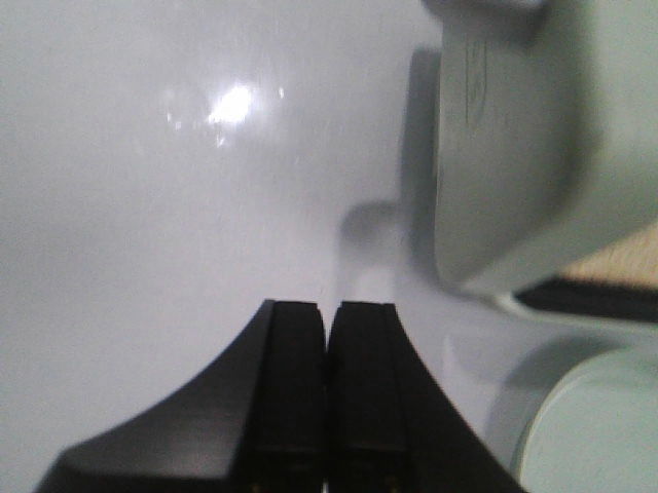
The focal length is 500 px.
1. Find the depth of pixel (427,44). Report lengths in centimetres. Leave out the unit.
40.8
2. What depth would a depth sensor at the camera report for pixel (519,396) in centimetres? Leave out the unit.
34.4
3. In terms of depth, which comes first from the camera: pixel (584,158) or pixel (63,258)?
pixel (584,158)
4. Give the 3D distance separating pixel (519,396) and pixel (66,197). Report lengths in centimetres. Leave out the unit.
32.8
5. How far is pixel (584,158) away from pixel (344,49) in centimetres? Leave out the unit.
29.7
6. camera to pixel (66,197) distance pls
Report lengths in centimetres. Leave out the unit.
32.9
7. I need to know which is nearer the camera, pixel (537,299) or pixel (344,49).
pixel (537,299)
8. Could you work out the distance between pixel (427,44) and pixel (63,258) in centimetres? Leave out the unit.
30.9
